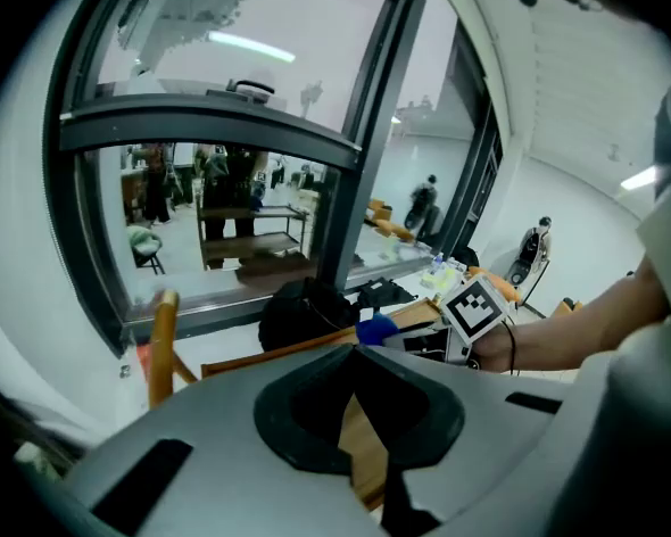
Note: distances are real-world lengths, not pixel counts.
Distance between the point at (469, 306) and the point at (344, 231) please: ~54.9 centimetres
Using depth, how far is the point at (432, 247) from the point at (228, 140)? ~210.2 centimetres
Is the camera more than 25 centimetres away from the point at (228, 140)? yes
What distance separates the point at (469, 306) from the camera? ~17.5 centimetres
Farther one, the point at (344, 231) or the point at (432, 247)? the point at (432, 247)
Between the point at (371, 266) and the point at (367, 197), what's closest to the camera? the point at (367, 197)
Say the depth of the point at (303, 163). ~56.4 centimetres
